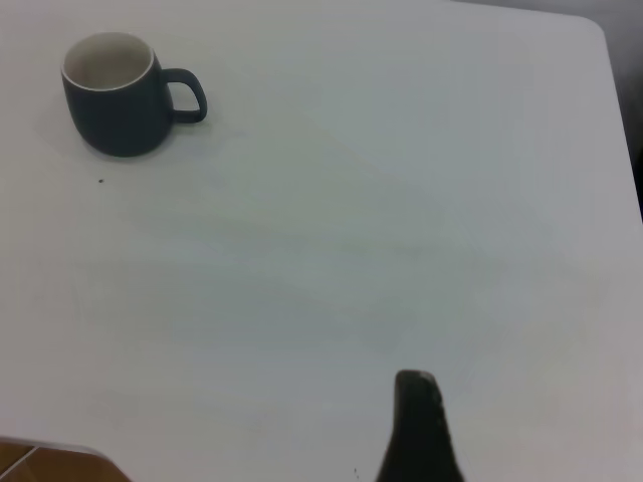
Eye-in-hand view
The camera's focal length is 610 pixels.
**Looking at this photo, what's the depth of point (75, 405)?**
~47.9 centimeters

**Looking at this photo, what's the depth of point (207, 29)?**
~70.9 centimeters

**Looking at this photo, what's the depth of point (329, 371)?**
~49.9 centimeters

**Looking at this photo, what's the depth of point (616, 251)?**
~56.8 centimeters

**Looking at this photo, what's the depth of point (123, 193)?**
~58.5 centimeters

